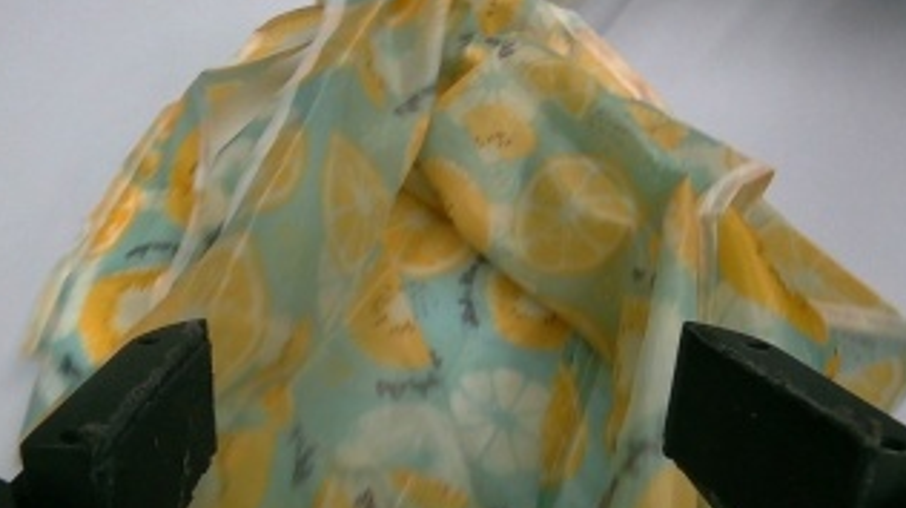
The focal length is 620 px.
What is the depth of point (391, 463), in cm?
20.7
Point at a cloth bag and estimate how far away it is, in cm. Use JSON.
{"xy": [468, 167], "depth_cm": 23.4}
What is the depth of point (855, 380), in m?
0.20
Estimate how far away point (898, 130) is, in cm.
30.1
